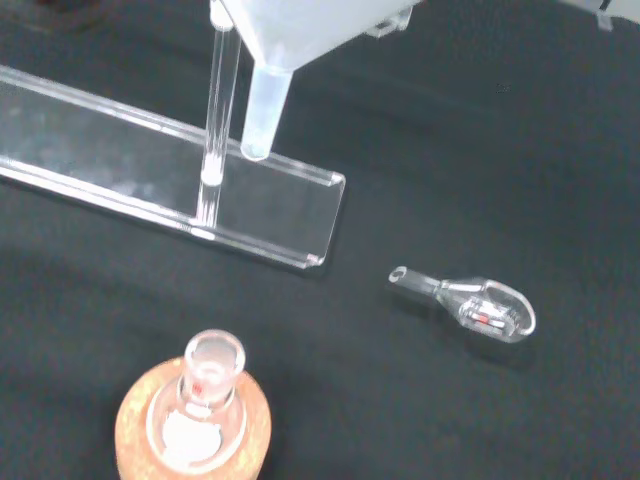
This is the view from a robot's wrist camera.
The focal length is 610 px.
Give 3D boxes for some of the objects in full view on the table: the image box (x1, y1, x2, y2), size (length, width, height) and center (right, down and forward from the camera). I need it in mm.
- clear pear-shaped flask: [389, 266, 536, 343], [103, 32, 23], [101, 45, 435] mm

